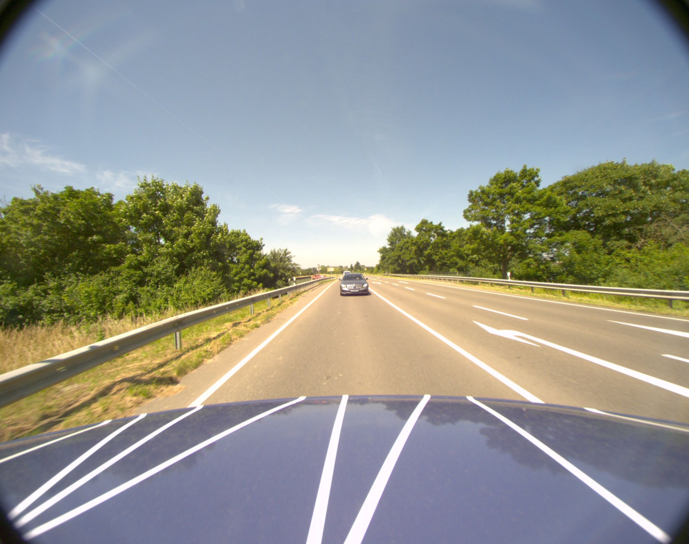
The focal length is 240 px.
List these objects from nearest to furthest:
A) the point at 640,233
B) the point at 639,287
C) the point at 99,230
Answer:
the point at 639,287 → the point at 99,230 → the point at 640,233

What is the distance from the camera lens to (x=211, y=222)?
15766mm

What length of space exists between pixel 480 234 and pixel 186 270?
21340 millimetres

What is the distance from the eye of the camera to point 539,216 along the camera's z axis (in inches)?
667

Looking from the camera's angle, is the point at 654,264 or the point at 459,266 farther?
the point at 459,266

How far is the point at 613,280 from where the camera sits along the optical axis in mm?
13460

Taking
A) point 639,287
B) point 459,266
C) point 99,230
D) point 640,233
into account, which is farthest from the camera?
point 459,266

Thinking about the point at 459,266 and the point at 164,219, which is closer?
the point at 164,219

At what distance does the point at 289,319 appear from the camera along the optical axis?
8.73 metres

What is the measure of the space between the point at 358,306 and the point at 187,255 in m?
12.3

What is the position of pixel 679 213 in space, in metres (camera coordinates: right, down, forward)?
(22.02, -4.00, 15.97)

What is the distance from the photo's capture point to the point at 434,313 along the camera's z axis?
29.8 ft

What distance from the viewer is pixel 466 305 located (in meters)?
10.8

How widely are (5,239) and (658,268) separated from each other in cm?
2945

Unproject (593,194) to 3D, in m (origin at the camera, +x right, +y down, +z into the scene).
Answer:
(18.99, -6.12, 18.55)

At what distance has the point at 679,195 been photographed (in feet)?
51.1

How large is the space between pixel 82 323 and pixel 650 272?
83.8 feet

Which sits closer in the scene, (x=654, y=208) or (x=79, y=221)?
(x=79, y=221)

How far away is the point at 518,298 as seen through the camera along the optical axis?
41.6 feet

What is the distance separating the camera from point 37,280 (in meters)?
11.5

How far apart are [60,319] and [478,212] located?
86.0 feet

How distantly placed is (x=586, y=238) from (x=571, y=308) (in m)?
8.70

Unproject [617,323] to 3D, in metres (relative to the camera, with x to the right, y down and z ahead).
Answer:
(7.77, 1.38, 6.92)
